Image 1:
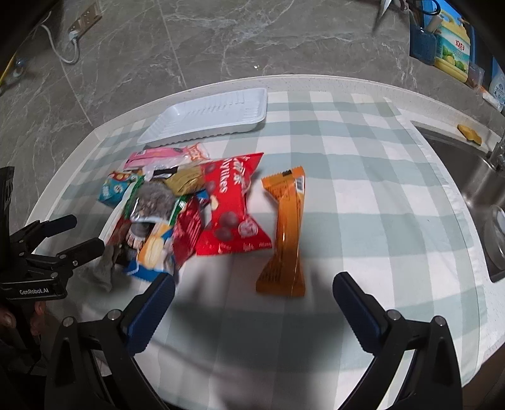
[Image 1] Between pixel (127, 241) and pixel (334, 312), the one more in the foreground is pixel (334, 312).
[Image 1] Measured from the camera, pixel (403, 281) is 14 cm away.
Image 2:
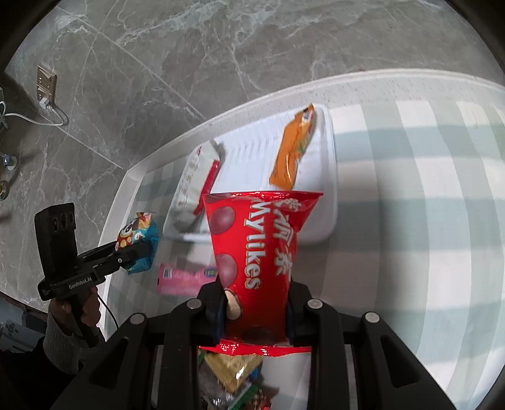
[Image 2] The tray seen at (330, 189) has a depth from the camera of 17 cm.
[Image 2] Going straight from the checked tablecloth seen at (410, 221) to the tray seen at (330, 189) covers 9 cm.
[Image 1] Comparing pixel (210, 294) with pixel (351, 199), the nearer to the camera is pixel (210, 294).
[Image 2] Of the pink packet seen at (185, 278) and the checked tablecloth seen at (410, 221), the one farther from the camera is the pink packet.
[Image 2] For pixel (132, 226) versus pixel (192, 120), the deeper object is pixel (192, 120).
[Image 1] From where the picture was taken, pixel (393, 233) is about 17 cm away.
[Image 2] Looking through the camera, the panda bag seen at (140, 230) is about 19 cm away.
